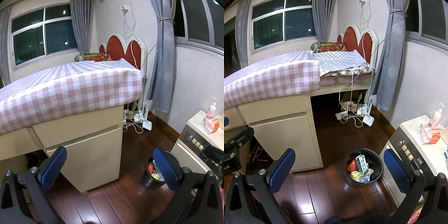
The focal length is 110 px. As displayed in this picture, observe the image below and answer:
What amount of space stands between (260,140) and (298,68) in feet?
1.243

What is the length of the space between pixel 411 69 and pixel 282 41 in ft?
8.348

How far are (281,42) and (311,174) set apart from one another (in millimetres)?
2623

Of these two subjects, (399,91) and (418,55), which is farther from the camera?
(399,91)

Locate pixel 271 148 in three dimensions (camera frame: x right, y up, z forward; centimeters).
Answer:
(-33.2, -17.9, 44.6)

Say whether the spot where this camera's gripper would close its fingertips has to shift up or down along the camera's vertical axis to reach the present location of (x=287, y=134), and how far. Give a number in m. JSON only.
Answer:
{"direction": "down", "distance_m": 0.050}

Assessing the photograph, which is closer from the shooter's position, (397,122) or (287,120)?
(287,120)

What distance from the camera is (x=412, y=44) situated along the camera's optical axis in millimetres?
547

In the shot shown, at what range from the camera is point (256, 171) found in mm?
646

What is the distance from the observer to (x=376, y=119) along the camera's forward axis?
1.206 meters

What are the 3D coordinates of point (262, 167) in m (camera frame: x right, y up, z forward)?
(-0.681, -0.489, 0.691)

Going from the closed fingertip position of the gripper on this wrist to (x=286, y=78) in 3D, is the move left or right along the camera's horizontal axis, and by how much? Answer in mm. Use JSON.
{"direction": "left", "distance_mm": 151}

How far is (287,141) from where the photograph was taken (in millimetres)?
445

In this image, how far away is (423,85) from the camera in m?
0.563

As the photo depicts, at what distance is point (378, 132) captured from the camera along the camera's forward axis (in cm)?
104.2

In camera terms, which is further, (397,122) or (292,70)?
(397,122)

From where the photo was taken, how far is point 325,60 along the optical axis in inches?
57.70

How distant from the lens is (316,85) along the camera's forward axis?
30.9 centimetres

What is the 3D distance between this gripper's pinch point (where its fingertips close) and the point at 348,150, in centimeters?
82.2

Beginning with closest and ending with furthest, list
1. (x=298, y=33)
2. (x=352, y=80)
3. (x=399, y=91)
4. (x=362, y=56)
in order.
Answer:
(x=399, y=91) → (x=352, y=80) → (x=362, y=56) → (x=298, y=33)

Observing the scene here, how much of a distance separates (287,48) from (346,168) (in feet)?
8.452

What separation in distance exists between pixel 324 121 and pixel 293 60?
3.068 feet

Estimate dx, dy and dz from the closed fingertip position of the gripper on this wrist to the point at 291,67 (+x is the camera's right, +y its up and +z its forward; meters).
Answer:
(-0.135, 0.173, 0.142)

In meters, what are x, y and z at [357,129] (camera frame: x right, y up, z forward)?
(0.225, -0.187, 1.079)

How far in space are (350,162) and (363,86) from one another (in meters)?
0.891

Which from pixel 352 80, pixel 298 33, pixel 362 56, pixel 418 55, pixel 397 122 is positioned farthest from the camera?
pixel 298 33

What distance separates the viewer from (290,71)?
0.893 feet
